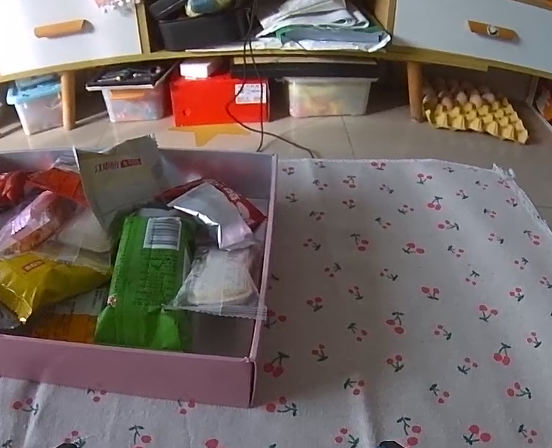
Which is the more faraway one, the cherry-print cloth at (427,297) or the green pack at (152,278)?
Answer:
The cherry-print cloth
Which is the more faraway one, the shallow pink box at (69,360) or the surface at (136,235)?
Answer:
The surface at (136,235)
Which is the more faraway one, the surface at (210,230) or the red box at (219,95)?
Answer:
The red box at (219,95)
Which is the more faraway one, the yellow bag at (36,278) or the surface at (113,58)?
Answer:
The surface at (113,58)
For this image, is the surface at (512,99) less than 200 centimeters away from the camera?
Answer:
Yes
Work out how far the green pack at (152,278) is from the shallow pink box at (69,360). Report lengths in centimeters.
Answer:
6.6 centimeters
